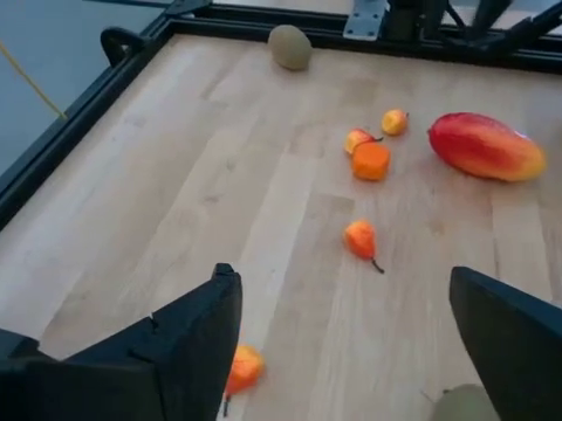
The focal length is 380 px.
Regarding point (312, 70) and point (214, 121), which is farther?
point (312, 70)

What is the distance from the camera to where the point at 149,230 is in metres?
0.393

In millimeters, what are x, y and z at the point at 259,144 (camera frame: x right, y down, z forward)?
(-25, -79, 458)

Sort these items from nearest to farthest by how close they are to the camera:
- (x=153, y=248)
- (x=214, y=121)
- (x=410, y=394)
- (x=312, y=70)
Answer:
(x=410, y=394) < (x=153, y=248) < (x=214, y=121) < (x=312, y=70)

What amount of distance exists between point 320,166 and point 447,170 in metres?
0.142

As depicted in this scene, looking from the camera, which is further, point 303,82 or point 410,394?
point 303,82

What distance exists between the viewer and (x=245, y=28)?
23.52 inches

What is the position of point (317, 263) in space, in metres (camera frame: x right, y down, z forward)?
(0.035, 0.050, 0.352)

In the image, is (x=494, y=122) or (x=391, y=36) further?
(x=391, y=36)

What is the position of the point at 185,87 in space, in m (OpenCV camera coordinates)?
(-0.132, -0.172, 0.541)

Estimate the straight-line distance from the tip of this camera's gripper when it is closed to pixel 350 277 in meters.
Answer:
0.239

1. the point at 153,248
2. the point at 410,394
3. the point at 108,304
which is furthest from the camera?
the point at 153,248

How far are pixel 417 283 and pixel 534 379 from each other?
0.901 ft

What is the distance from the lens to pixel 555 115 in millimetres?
446

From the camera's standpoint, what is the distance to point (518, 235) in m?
0.349

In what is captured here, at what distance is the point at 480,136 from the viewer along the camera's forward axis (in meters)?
0.368

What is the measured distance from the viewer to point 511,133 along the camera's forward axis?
1.189ft

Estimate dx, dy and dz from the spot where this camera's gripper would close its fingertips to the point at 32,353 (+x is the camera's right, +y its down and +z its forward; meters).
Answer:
(-0.141, 0.051, 0.086)

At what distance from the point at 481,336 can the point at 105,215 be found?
1.305 feet

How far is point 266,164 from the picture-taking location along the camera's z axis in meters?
0.436

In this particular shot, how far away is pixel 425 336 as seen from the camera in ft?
0.988

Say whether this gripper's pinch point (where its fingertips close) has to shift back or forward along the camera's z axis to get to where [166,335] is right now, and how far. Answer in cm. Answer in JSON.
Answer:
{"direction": "back", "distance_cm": 4.0}

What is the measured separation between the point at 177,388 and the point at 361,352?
0.849 feet

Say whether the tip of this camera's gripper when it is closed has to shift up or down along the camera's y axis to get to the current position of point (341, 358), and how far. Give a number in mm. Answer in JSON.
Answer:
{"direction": "down", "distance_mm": 98}

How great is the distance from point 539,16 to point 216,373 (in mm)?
585

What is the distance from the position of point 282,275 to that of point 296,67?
1.069ft

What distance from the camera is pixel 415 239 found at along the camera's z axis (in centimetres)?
35.8
